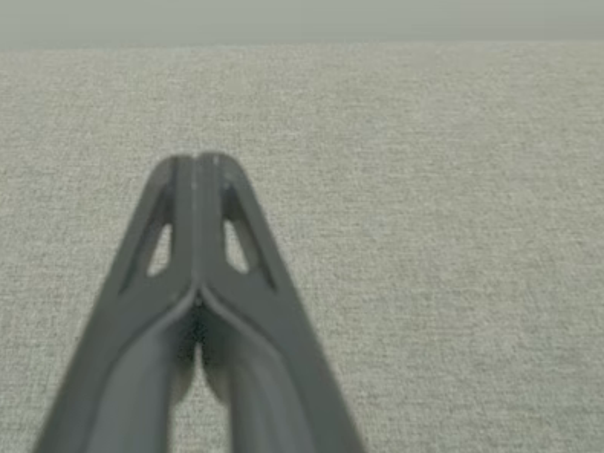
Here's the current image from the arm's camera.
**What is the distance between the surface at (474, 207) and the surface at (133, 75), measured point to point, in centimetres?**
20.9

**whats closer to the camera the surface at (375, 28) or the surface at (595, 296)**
surface at (595, 296)

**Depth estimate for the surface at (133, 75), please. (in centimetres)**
42.5

